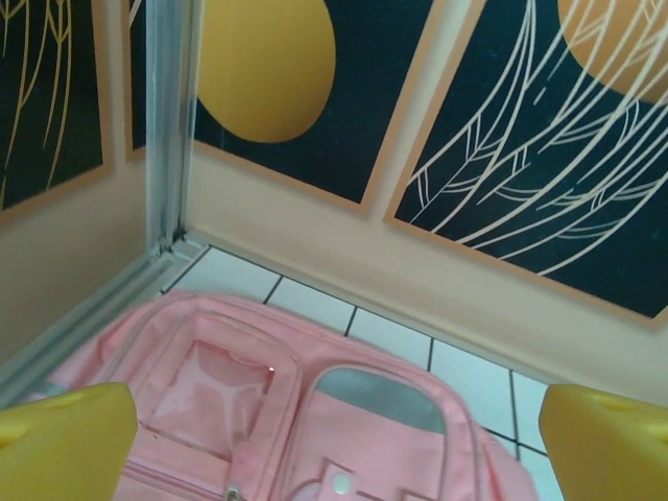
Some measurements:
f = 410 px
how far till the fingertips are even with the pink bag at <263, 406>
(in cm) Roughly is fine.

15 cm more.

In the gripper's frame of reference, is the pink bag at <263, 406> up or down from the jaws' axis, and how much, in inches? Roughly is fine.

The gripper's vertical error to the pink bag at <263, 406>, expressed in its own frame, is 6 in down.

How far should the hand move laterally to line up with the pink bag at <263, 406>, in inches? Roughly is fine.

2 in to the left to line up with the pink bag at <263, 406>.

